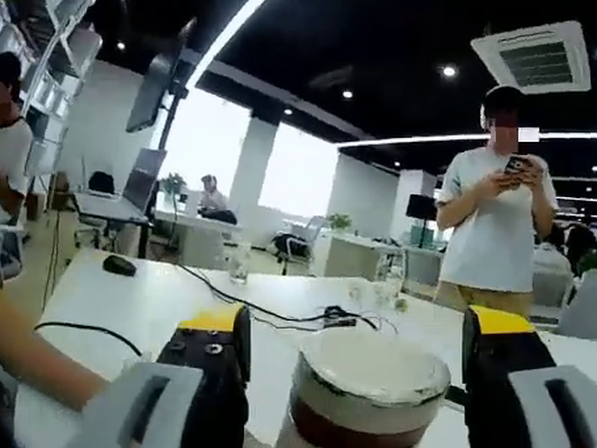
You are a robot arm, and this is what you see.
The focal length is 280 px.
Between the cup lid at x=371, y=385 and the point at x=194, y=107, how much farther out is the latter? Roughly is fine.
Approx. 3915 millimeters.

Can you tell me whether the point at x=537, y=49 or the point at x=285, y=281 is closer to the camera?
The point at x=285, y=281.

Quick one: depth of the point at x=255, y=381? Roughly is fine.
Approx. 369 millimeters.

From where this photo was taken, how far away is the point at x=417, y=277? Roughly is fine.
Approx. 2107 millimeters.

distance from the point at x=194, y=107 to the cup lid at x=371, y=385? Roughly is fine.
Approx. 4685 millimeters.

